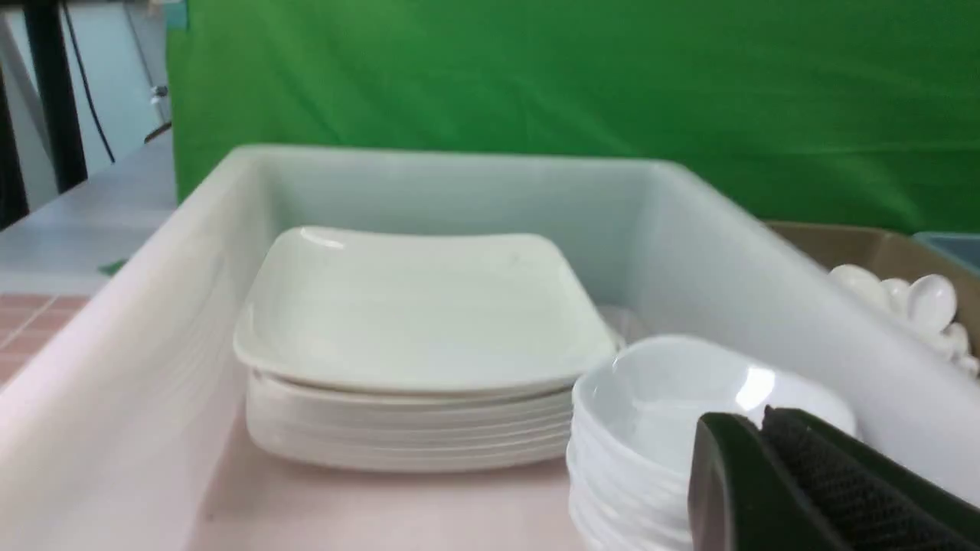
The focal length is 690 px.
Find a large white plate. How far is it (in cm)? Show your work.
Position in the image: (383, 312)
Edges: (244, 306), (601, 319)
Span in pixels = sqrt((601 - 244)**2 + (319 - 306)**2) = 357 px
Real span ~ 24.5 cm
Distance from the camera = focal length * real span / span in pixels = 690 * 24.5 / 357 = 47.4 cm
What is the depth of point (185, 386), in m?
0.389
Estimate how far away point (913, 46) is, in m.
0.625
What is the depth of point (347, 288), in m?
0.540
